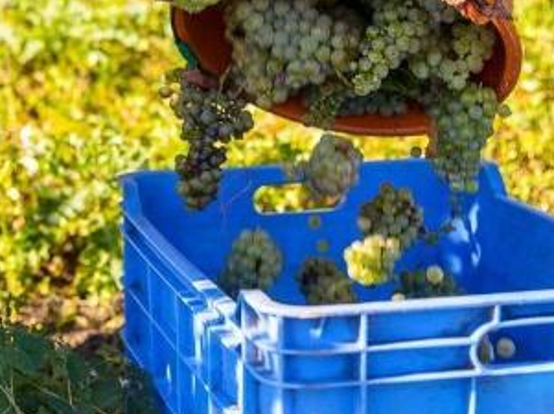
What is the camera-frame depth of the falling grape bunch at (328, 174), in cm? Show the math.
Edge pixels: (332, 134), (332, 205)
Physical span across the line of sight: about 9.2 cm
Span in pixels = 205 - 134 = 71 px
Focal length: about 1770 px
Depth = focal length * physical span / span in pixels = 1770 * 9.2 / 71 = 229.4 cm
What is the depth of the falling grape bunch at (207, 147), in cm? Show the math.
Edge pixels: (179, 69), (200, 209)
Physical span across the line of sight: about 18.5 cm
Span in pixels = sqrt((200 - 179)^2 + (209 - 69)^2) = 142 px
Depth = focal length * physical span / span in pixels = 1770 * 18.5 / 142 = 230.6 cm
